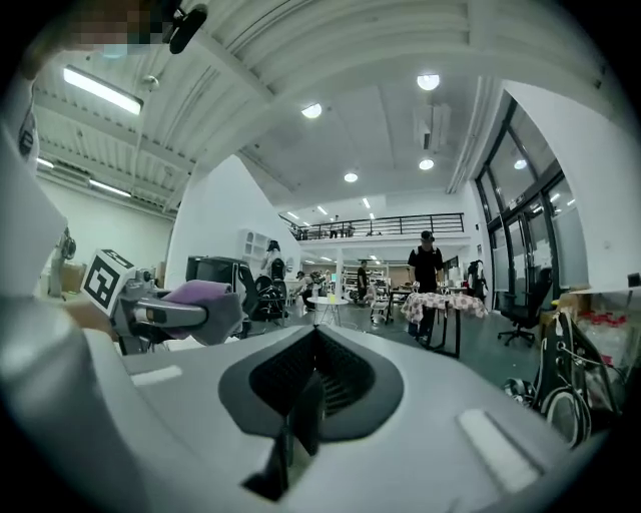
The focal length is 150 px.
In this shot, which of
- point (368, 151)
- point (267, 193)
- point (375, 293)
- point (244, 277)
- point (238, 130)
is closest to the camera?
point (238, 130)

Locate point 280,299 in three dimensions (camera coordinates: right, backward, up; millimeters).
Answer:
(-448, -1760, -582)

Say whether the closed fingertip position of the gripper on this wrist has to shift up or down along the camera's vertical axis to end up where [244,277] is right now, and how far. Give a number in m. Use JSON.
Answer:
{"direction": "down", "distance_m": 0.280}

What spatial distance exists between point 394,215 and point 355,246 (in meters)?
2.15

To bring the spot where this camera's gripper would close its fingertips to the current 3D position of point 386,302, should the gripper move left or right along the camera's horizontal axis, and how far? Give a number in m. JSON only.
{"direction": "right", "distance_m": 1.650}

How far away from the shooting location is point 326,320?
317.0 cm

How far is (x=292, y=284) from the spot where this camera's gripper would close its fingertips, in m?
4.60

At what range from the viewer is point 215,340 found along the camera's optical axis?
0.600 ft

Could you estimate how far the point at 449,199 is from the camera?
4.84 m

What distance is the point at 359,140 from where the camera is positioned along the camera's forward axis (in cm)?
468.8

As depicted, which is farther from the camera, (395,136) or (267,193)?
(267,193)

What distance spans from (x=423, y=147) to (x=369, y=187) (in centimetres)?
338.4

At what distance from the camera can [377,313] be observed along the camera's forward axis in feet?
12.40

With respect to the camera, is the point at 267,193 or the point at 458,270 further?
the point at 267,193

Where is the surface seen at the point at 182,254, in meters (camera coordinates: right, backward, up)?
(-1.873, -1.695, -0.056)

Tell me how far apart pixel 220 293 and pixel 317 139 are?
245.64 inches

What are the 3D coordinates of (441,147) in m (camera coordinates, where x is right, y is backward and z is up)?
(4.204, -3.723, 3.525)

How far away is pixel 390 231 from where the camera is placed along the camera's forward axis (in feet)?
19.58

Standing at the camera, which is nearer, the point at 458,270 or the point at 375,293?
the point at 375,293

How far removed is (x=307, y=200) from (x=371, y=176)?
360.3 centimetres

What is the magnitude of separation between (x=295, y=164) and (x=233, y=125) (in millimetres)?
5518

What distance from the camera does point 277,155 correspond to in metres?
5.73

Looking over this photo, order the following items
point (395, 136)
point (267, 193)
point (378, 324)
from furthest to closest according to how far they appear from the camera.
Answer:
point (267, 193) > point (395, 136) > point (378, 324)

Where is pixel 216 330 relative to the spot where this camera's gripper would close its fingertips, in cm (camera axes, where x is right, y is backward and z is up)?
(-14.1, -7.7, -6.3)

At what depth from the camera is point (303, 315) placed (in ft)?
11.55

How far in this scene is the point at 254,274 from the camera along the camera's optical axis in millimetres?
3562

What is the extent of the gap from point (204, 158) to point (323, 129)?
4285mm
